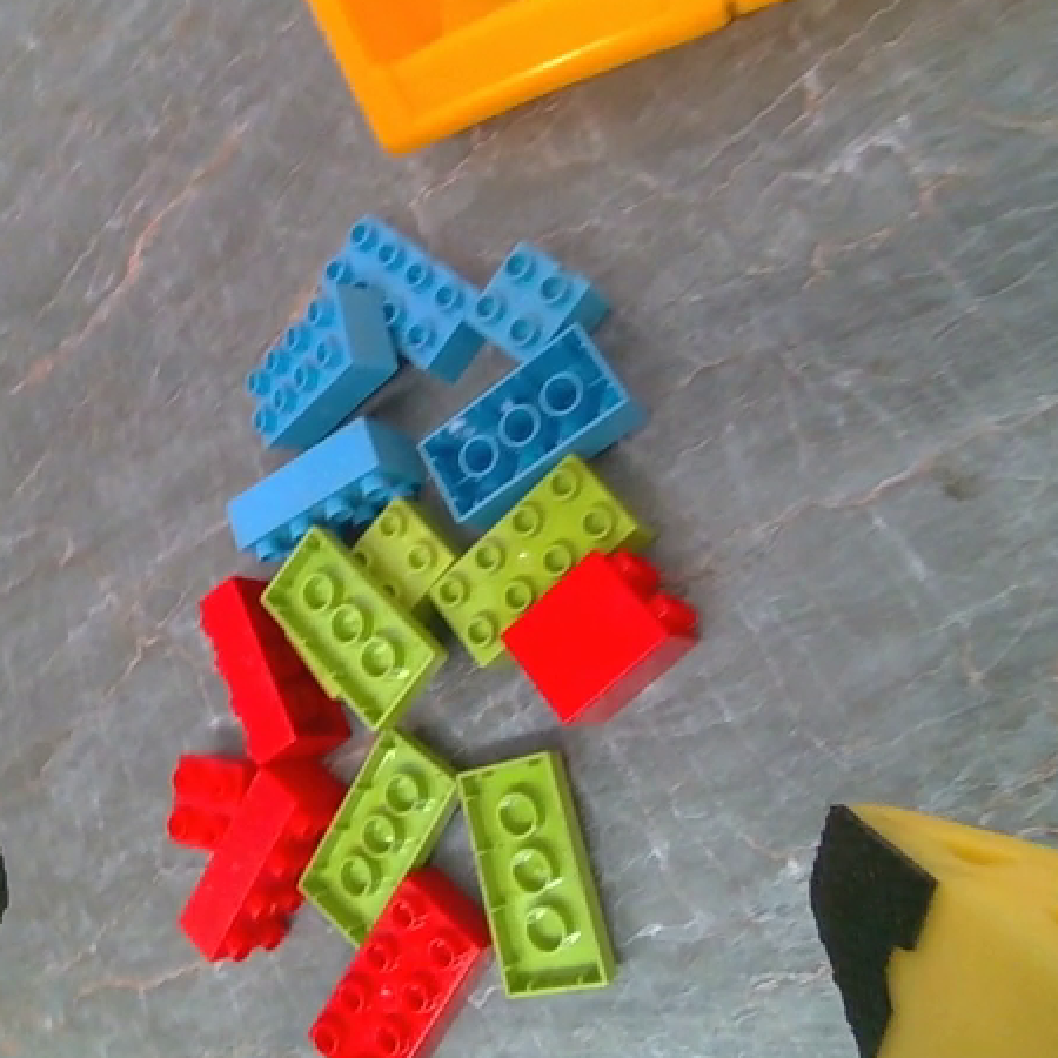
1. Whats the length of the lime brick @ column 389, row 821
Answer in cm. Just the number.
6.6
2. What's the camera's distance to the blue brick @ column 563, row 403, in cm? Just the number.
28.6
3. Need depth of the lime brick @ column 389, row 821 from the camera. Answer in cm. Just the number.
29.4
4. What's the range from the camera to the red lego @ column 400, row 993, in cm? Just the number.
27.0
